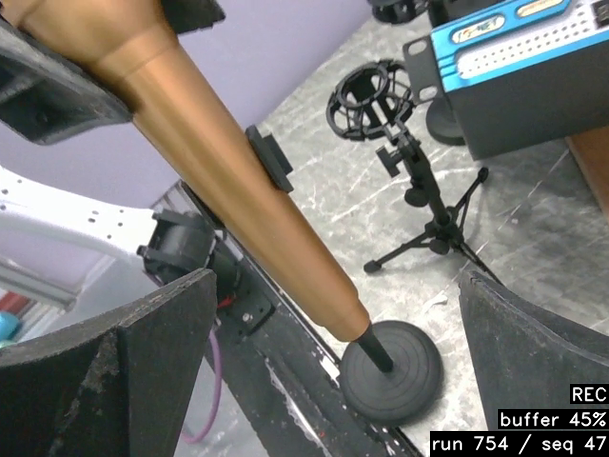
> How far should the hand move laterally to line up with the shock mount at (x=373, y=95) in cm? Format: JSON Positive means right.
{"right_cm": 2.5}
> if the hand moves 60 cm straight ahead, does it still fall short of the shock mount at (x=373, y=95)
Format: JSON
{"result": false}
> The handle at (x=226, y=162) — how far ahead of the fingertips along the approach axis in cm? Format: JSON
{"result_cm": 4.5}
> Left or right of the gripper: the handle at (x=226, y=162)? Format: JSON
{"result": "left"}
